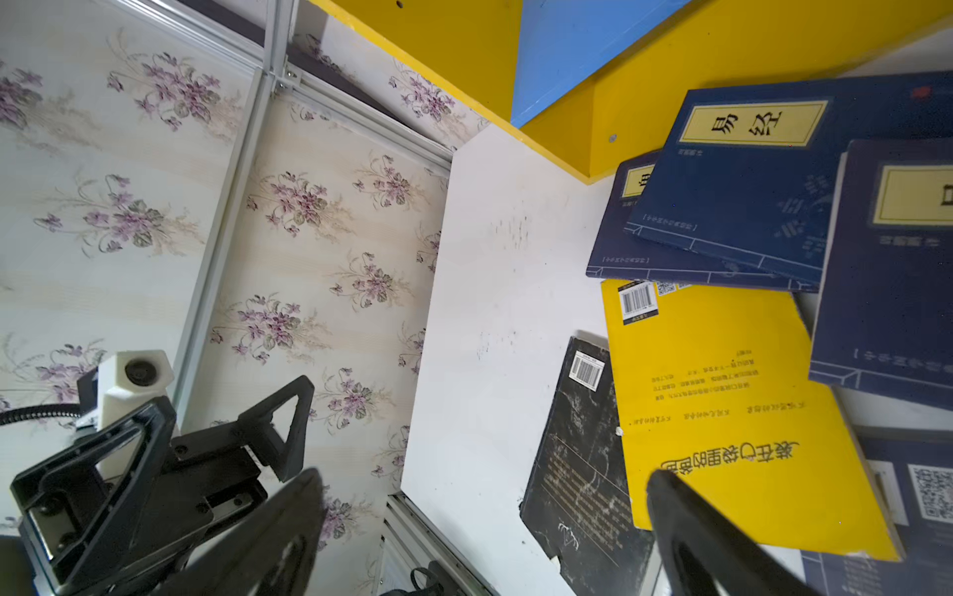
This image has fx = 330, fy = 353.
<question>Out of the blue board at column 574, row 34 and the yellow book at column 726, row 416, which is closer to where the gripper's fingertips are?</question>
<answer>the yellow book</answer>
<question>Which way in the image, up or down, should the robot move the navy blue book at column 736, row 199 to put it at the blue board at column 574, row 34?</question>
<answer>up</answer>
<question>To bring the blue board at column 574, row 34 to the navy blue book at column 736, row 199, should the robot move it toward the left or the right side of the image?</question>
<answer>right</answer>
